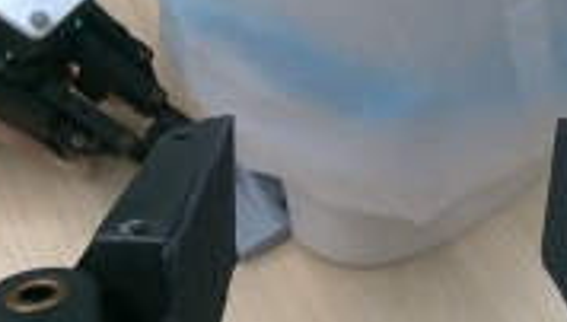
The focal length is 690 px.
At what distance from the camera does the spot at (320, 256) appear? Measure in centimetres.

34.9 cm

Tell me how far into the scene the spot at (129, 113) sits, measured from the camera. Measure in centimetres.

38.3 cm

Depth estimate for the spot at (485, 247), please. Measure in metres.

0.349 m

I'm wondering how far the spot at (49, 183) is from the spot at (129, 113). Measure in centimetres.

5.6 cm

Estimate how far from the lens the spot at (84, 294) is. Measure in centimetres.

6.8 cm

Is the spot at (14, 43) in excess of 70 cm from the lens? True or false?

False

